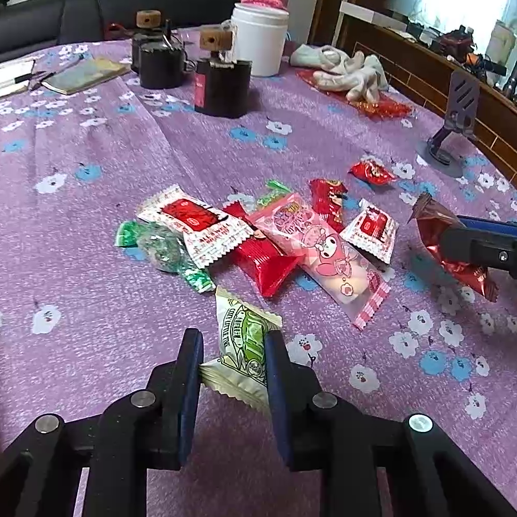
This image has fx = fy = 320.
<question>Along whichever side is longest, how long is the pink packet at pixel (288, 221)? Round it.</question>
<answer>0.09 m.</answer>
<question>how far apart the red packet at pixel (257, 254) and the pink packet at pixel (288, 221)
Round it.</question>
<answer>0.03 m.</answer>
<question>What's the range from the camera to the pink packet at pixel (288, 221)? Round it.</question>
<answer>0.19 m.</answer>
